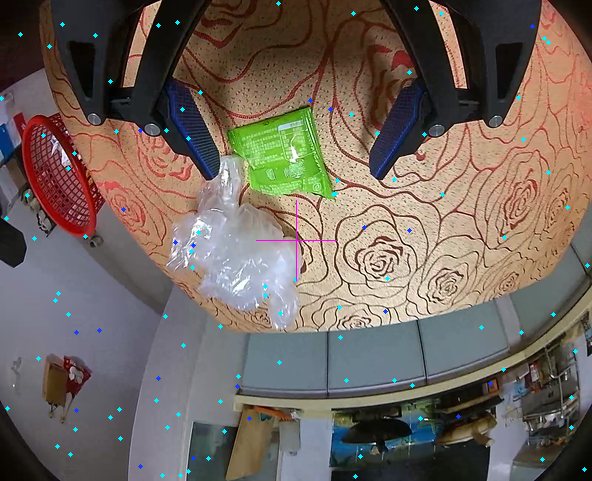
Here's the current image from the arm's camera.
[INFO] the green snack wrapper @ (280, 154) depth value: 12.8 cm
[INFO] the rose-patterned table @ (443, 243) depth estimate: 18.9 cm
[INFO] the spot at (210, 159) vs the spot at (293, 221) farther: The spot at (293, 221)
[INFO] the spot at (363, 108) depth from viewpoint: 11.8 cm
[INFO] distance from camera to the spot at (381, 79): 10.3 cm
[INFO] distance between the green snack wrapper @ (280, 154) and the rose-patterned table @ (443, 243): 17.3 cm
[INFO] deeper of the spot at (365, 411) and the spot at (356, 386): The spot at (365, 411)
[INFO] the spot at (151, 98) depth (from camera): 5.4 cm
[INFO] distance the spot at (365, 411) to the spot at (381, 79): 114.5 cm
